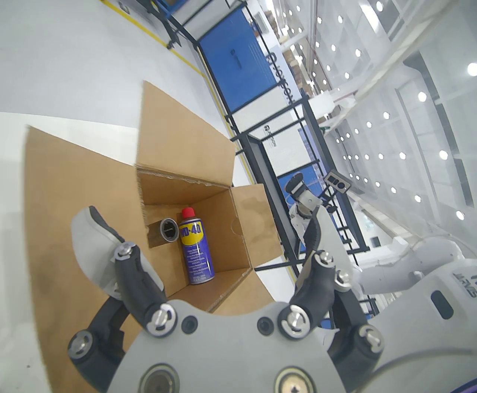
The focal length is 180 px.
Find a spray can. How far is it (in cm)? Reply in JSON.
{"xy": [198, 258], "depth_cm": 45.1}
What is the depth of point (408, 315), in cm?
31.8
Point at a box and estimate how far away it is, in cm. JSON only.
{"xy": [184, 163], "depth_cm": 31.9}
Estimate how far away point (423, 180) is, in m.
3.805
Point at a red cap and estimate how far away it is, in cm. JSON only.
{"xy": [188, 213], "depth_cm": 48.0}
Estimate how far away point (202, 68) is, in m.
2.995
